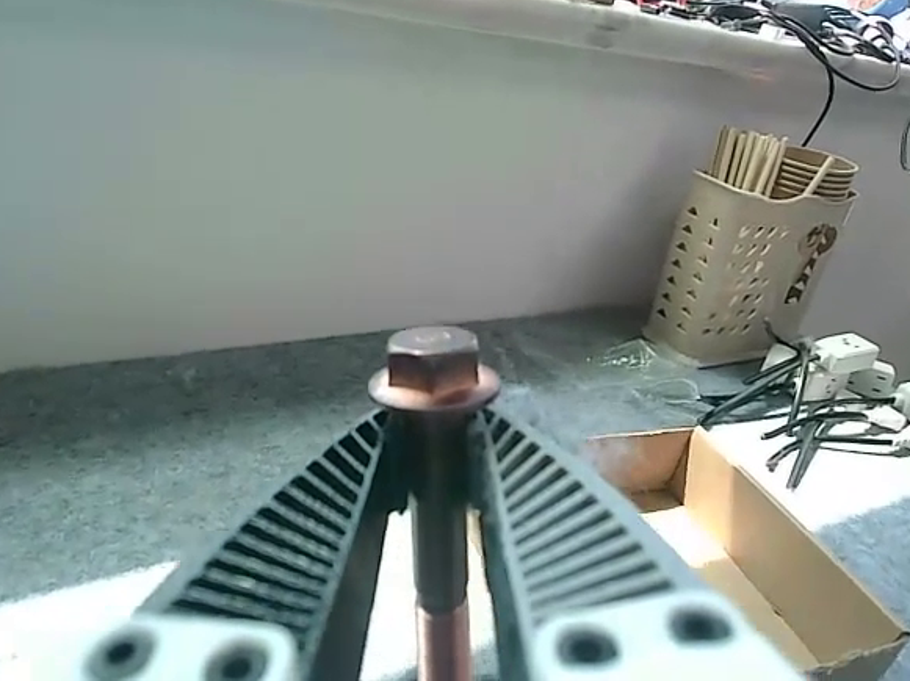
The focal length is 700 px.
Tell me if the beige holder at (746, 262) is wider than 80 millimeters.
Yes.

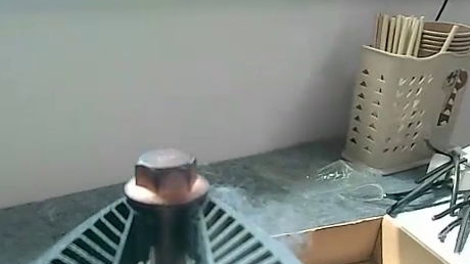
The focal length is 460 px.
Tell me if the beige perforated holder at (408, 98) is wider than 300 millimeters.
No.

